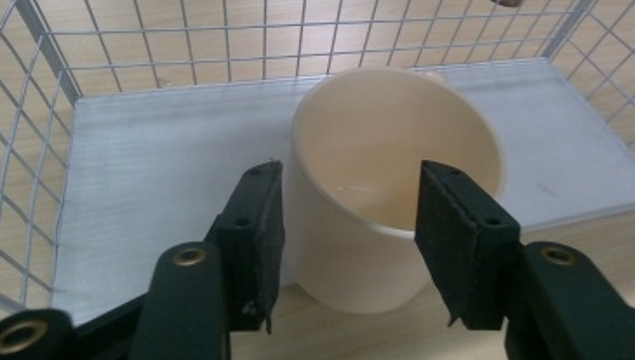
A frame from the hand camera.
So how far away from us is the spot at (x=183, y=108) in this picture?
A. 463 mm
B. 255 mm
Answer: B
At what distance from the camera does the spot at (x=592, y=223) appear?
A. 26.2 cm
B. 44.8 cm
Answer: A
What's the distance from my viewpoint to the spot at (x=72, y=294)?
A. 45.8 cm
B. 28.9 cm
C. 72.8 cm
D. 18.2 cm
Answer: D
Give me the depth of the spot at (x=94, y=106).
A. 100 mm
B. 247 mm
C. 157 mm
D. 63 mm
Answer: B
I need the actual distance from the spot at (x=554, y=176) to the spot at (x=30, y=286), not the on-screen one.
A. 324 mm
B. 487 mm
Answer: A
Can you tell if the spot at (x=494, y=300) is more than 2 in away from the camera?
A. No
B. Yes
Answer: B
